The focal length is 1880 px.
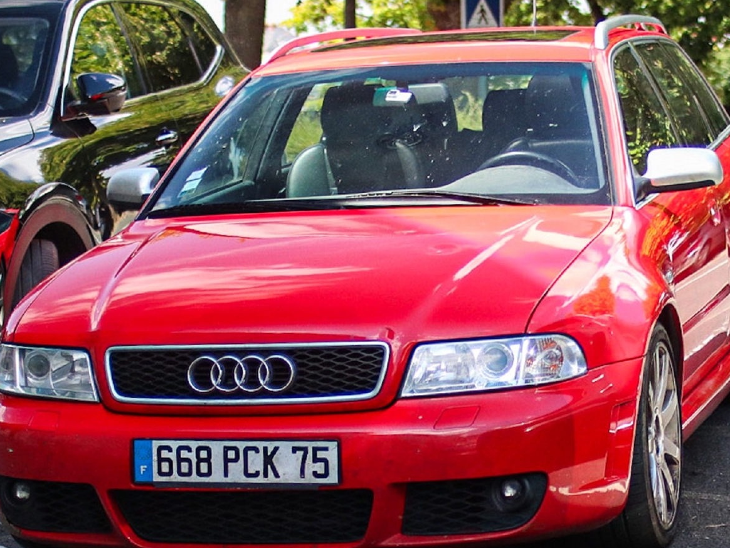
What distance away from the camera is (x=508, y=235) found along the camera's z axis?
5.50 m

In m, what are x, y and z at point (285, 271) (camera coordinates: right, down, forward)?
(-0.22, -0.01, 5.29)

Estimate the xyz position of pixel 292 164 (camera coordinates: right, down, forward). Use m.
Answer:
(-0.25, -0.37, 6.39)

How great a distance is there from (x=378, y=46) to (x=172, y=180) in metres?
0.95

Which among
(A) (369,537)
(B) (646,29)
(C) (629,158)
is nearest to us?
(A) (369,537)

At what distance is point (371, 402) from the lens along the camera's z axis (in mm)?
4875

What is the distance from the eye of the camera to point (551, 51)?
6499mm

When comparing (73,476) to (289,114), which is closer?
(73,476)

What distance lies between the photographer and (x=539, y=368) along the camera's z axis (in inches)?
194

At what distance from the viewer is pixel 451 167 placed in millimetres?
6157

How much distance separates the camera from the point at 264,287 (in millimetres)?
5179

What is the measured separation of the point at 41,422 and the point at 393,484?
102 centimetres

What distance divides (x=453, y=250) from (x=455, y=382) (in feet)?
1.91

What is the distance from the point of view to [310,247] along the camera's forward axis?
216 inches

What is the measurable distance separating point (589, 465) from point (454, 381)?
17.3 inches

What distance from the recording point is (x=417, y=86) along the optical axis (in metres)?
6.38

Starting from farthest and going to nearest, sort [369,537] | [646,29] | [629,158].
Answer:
1. [646,29]
2. [629,158]
3. [369,537]

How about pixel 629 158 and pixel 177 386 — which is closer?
pixel 177 386

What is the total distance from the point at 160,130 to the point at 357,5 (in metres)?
42.8

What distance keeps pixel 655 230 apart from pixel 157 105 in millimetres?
4170

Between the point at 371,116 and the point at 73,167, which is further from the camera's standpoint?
the point at 73,167

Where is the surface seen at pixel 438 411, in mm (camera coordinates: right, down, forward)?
(189, 356, 4852)

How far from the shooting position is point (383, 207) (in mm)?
5918
